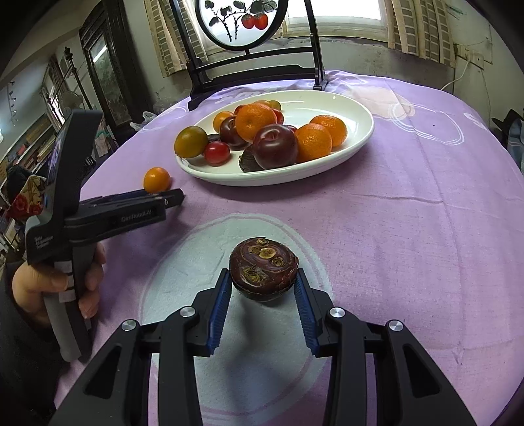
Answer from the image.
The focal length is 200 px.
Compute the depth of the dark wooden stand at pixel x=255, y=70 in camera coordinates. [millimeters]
402 mm
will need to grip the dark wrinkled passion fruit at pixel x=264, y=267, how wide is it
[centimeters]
3.9 cm
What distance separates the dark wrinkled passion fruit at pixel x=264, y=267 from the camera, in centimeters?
10.9 cm
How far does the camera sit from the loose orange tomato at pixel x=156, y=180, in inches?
8.6 in
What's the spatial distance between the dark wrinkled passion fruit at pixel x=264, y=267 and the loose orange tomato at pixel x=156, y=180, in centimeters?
18.8 cm
